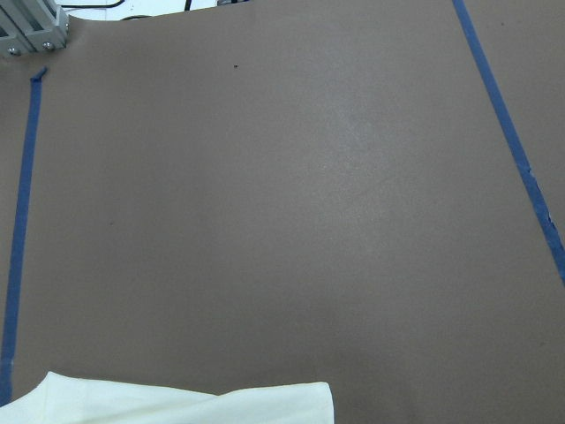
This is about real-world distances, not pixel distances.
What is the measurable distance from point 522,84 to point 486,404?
256 millimetres

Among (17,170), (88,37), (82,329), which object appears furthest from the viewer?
(88,37)

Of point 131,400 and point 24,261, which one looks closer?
point 131,400

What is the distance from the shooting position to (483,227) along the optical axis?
11.79 inches

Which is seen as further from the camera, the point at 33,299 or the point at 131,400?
the point at 33,299

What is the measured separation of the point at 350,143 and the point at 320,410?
19.9cm

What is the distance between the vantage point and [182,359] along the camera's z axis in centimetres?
27.8

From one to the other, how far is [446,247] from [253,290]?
0.142 meters

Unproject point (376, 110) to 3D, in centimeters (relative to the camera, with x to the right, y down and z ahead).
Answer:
(7.8, -8.4, 34.4)

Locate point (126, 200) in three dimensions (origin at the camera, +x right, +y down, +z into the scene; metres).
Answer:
(-0.126, -0.009, 0.327)

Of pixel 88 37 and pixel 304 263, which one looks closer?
pixel 304 263

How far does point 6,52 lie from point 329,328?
383mm

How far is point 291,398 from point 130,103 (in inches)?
10.92

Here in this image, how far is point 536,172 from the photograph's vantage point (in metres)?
0.313

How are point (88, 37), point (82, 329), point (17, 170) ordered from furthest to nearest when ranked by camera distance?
point (88, 37) > point (17, 170) > point (82, 329)

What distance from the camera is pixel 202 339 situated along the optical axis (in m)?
0.282

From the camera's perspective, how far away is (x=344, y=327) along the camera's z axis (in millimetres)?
279

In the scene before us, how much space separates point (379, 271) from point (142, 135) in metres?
0.225

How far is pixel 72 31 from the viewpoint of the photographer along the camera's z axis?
39.3cm

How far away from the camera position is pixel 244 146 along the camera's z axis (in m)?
0.339

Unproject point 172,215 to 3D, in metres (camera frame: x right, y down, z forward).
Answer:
(-0.087, 0.003, 0.319)

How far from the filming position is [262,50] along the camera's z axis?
0.377m

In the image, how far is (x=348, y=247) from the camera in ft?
0.986
